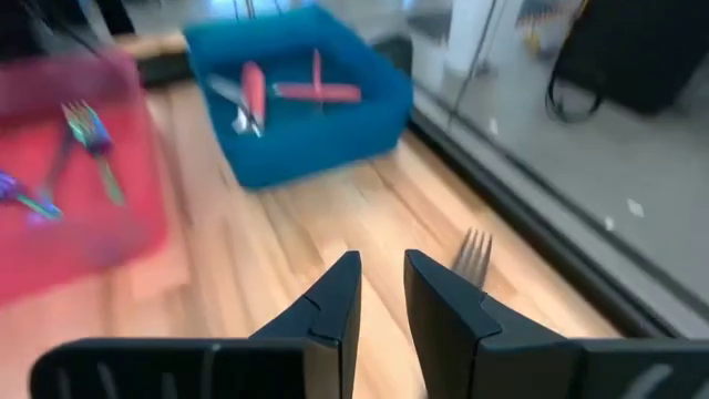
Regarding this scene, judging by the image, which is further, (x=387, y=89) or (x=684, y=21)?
(x=684, y=21)

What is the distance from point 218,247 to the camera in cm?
29.1

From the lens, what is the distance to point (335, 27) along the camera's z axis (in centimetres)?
45.5

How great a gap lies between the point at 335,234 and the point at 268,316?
8.5 centimetres

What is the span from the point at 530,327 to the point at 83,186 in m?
0.398

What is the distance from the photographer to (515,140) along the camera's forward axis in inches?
68.99

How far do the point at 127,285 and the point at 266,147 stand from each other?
0.487ft

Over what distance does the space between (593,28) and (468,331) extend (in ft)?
7.624

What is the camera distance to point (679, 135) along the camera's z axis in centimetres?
177.4

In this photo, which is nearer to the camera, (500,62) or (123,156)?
(123,156)

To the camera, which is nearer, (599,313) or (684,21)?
(599,313)

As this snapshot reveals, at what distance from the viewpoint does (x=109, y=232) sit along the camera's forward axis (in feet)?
0.805

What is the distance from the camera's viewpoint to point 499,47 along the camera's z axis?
7.216ft

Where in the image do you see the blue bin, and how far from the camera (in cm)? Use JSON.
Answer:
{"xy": [294, 88], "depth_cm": 41.3}

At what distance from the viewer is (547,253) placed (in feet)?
0.920

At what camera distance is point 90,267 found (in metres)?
0.262

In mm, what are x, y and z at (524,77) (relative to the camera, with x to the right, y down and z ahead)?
(1062, -763, 2186)

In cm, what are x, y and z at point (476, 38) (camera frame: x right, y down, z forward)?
(72.2, -94.0, 205.2)
